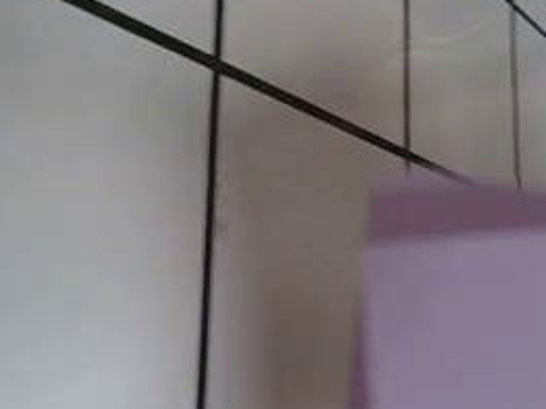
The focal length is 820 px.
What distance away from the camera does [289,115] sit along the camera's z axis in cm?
24.5

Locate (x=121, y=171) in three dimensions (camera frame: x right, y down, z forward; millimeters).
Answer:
(-35, -8, 191)

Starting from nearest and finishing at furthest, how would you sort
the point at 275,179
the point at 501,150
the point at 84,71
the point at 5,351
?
the point at 5,351 → the point at 84,71 → the point at 275,179 → the point at 501,150

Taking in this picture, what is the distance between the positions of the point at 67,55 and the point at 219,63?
5.0 cm

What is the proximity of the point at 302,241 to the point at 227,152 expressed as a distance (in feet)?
0.13

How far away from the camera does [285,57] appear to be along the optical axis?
0.25m

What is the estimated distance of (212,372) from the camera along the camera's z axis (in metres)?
0.21

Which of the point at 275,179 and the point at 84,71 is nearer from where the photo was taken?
the point at 84,71

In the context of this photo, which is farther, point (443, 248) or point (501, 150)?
point (501, 150)

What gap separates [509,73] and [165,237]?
0.785 feet

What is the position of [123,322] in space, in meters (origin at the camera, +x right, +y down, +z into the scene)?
(-0.034, 0.027, 0.186)

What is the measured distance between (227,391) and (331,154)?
0.09 meters

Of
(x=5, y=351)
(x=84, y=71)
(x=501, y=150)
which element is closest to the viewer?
(x=5, y=351)

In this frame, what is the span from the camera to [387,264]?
179mm

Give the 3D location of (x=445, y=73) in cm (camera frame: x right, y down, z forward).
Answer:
(6.9, -5.2, 33.0)

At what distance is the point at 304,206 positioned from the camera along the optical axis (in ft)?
0.80

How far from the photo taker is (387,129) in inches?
11.37

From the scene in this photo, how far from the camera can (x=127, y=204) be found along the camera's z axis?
0.19m

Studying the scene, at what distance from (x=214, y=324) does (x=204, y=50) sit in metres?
0.07

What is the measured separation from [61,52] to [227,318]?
0.08 metres

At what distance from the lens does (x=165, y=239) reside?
199mm

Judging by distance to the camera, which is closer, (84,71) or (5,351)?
(5,351)

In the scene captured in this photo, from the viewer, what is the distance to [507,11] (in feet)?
1.28
